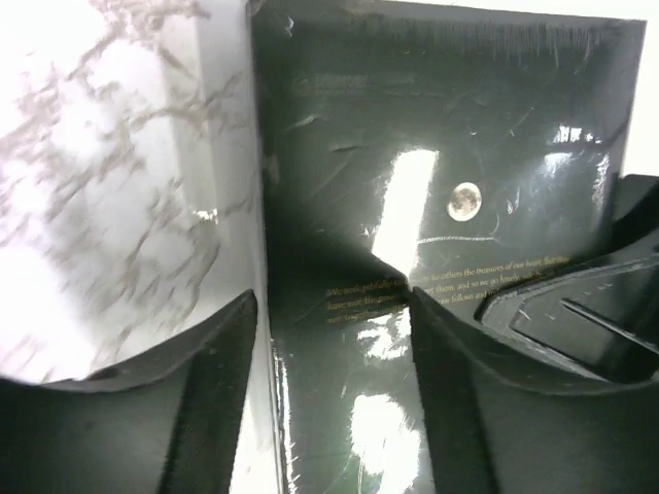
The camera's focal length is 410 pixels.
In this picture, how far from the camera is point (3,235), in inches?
4.4 in

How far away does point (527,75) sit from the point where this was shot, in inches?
5.9 in

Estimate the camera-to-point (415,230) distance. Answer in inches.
6.0 in

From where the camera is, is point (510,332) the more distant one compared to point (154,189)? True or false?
True

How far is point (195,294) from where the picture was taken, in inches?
5.7 in

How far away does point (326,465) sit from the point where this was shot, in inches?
6.5 in

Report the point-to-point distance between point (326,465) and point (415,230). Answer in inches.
4.1 in

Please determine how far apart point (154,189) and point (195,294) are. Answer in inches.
1.6 in

